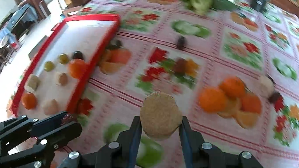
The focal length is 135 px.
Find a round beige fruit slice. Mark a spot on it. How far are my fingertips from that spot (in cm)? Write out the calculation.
Where the fingertips would meet: at (160, 123), depth: about 12.9 cm
Round beige fruit slice: at (160, 114), depth: about 10.2 cm
Forward = object depth - fingertip depth = 10.2 - 12.9 = -2.7 cm
Right of the fingertips: about 0.0 cm
Down from the fingertips: about -1.5 cm
Distance = sqrt(forward^2 + right^2 + down^2) = sqrt((-2.7)^2 + 0.0^2 + (-1.5)^2) = 3.1 cm
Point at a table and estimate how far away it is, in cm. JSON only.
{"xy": [238, 47], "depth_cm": 23.3}
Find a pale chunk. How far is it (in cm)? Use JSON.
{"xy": [266, 84], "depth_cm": 16.5}
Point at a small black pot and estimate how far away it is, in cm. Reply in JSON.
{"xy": [258, 0], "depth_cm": 28.3}
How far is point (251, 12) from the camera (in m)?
0.307
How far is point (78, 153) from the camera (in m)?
0.065
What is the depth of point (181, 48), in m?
0.233
